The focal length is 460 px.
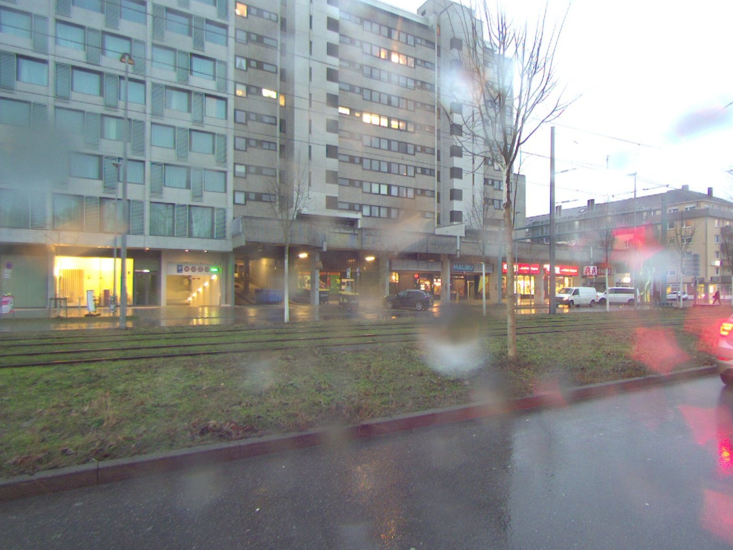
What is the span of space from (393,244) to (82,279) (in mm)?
24694

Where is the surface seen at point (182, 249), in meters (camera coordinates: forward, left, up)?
(36.87, 14.67, 1.92)

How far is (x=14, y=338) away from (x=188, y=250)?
1082 inches

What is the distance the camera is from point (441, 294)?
47742 mm

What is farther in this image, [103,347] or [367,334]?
[367,334]

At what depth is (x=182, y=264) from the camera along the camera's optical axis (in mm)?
36956

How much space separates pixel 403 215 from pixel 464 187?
9212 millimetres

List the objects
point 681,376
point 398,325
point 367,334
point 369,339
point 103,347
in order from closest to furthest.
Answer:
point 681,376, point 103,347, point 369,339, point 367,334, point 398,325

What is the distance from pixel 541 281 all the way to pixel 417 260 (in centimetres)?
2538

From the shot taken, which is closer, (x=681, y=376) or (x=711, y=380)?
(x=711, y=380)

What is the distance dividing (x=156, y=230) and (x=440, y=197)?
125ft

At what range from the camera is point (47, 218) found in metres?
30.8

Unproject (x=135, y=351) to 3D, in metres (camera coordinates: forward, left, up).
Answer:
(8.52, 4.24, -1.35)

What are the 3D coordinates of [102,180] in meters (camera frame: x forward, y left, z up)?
(32.41, 18.37, 6.32)

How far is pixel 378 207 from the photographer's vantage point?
5736 cm

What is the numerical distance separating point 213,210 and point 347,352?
3057 centimetres

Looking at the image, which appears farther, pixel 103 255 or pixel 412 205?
pixel 412 205

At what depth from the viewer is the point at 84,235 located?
31734mm

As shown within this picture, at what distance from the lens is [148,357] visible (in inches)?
308

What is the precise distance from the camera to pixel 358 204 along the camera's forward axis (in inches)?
2182

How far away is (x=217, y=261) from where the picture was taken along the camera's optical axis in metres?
38.4

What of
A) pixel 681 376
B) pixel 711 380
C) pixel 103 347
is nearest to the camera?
pixel 711 380

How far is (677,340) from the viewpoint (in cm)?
1067
